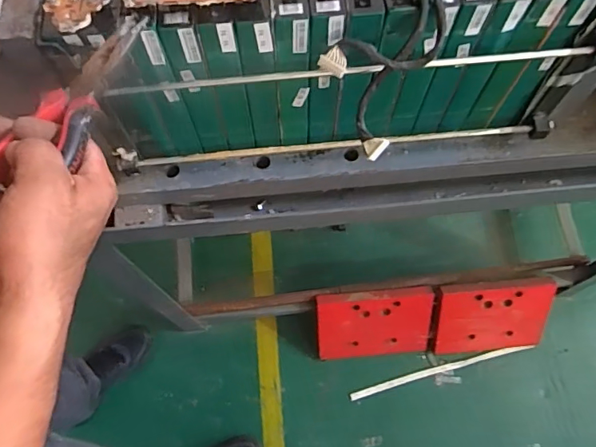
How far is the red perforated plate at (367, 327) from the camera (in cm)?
118.0
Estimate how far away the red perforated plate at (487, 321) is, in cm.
118.6
